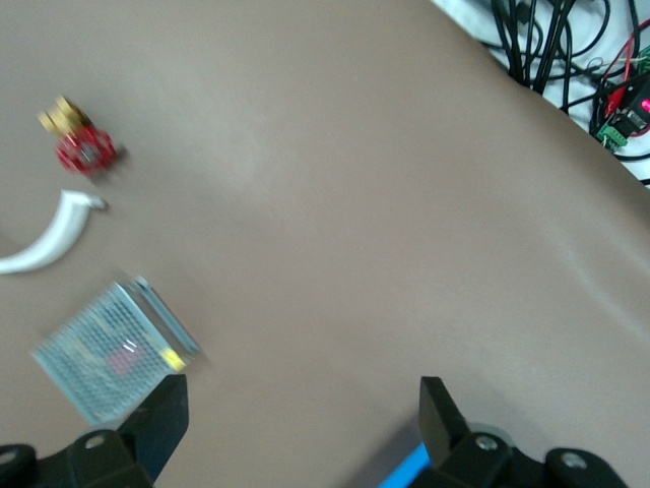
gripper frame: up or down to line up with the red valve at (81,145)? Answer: up
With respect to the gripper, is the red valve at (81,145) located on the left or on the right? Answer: left
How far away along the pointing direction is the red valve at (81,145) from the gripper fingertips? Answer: 21.9 cm
